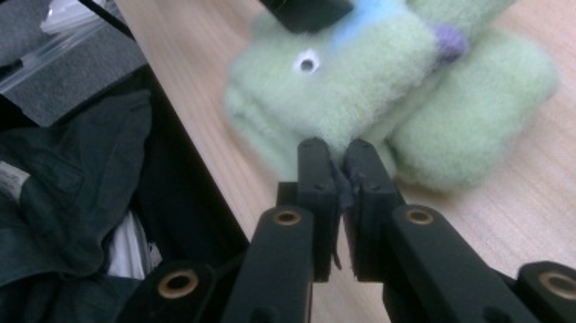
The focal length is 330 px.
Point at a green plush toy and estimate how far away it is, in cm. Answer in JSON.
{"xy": [411, 78], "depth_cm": 10.1}
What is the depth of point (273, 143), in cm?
10.0
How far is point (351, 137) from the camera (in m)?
0.091
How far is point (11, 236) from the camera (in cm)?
19.9
